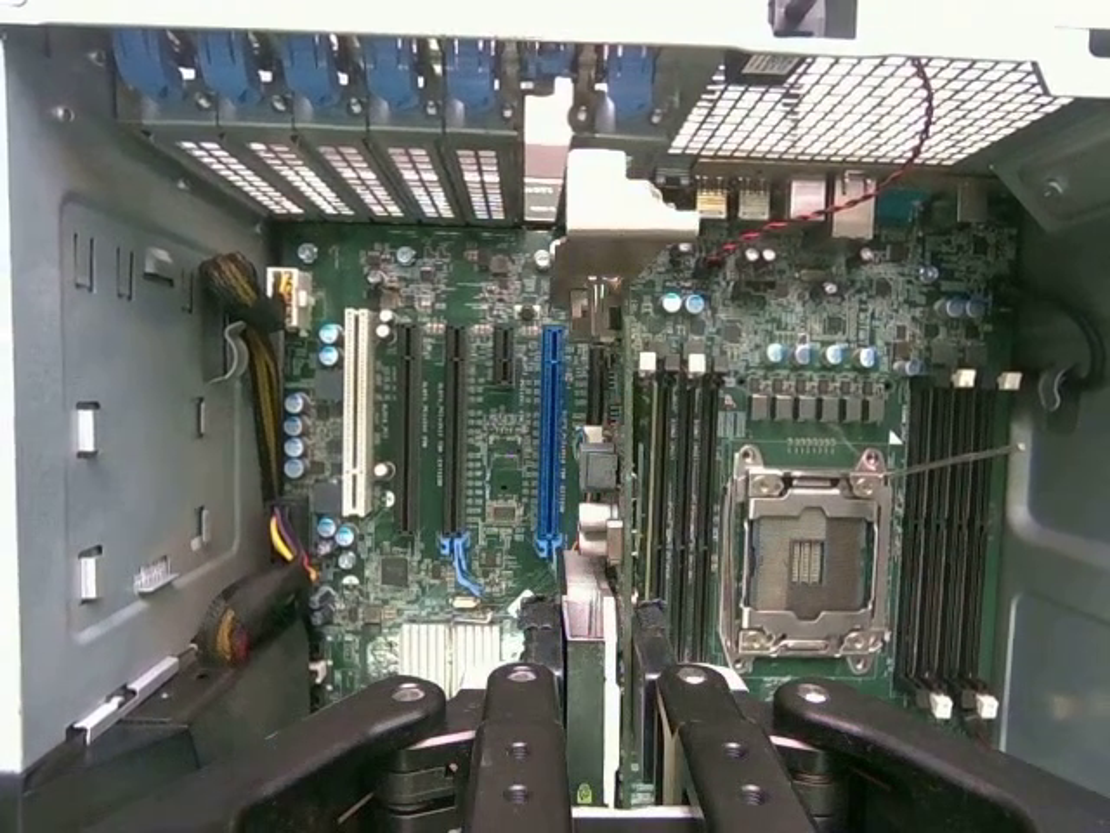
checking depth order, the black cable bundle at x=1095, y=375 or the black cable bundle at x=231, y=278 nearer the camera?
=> The black cable bundle at x=231, y=278
